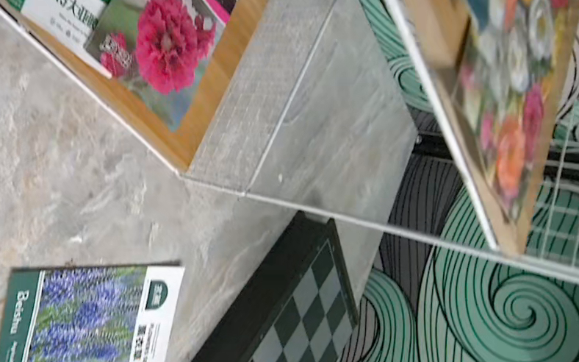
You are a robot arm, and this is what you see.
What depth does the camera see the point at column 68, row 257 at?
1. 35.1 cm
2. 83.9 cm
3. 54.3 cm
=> 1
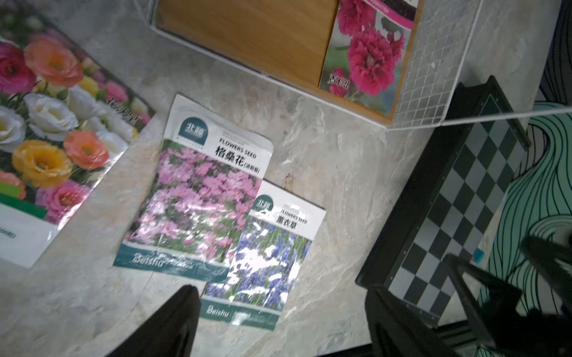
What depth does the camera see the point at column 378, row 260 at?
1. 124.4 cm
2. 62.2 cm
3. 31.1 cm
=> 3
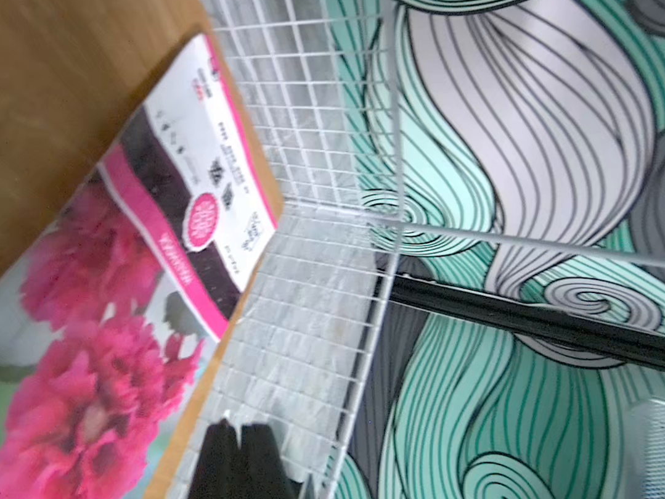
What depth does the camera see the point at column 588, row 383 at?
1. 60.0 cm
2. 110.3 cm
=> 1
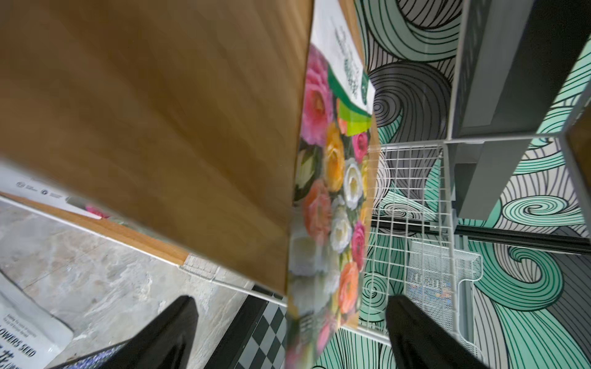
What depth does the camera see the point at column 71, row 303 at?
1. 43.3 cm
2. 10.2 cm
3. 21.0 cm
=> 3
